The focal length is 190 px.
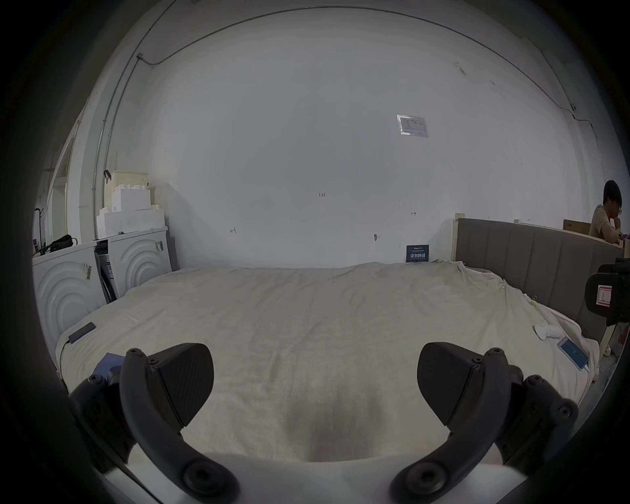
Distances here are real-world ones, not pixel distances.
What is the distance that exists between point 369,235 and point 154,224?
1.60m

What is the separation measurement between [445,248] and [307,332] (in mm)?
1187

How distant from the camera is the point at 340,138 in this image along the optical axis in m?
1.06

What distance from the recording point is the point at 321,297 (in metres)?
0.72

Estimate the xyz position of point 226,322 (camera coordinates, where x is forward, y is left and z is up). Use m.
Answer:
(0.541, 0.292, -0.228)

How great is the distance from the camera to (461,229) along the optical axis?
0.96m

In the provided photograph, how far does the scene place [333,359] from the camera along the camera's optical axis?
1.277 ft

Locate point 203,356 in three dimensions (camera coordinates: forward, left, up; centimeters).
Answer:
(7.3, 5.6, -5.2)

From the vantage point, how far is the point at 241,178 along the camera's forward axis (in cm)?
116.4

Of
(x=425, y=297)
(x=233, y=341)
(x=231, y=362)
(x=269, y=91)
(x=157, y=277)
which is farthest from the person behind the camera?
(x=269, y=91)

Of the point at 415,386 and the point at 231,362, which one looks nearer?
the point at 415,386

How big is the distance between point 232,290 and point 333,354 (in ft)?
1.95

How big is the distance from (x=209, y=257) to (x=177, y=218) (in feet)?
1.51

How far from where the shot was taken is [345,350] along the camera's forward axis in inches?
16.53

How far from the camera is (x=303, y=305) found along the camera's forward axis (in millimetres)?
660

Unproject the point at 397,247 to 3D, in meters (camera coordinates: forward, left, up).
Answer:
(1.171, -0.550, 0.038)

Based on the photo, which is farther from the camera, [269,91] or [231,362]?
[269,91]

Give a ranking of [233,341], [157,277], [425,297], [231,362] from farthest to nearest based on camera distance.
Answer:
[157,277] → [425,297] → [233,341] → [231,362]

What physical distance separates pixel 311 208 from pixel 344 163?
36.1 cm

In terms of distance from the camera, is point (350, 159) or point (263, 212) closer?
point (350, 159)

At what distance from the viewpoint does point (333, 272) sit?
1027 mm

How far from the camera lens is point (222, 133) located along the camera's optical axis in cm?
109.8

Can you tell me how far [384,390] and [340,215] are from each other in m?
1.01
